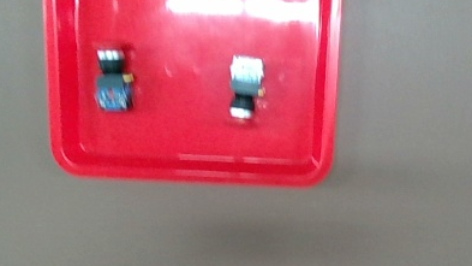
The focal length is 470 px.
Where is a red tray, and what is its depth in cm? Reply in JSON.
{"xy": [181, 24], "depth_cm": 54.3}
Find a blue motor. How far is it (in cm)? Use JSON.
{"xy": [113, 82], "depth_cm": 52.5}
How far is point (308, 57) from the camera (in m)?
0.550
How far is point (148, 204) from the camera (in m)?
0.586
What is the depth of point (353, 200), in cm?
58.6
